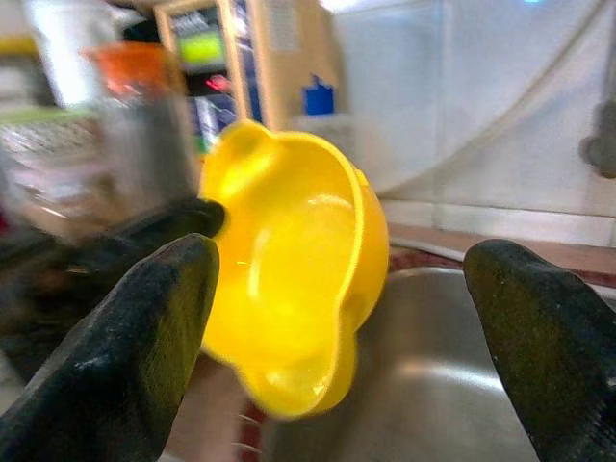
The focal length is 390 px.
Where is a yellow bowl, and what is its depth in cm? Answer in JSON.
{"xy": [302, 241], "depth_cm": 21.1}
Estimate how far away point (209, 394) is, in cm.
27.9
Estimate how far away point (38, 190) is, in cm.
39.0
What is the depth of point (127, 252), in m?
0.177
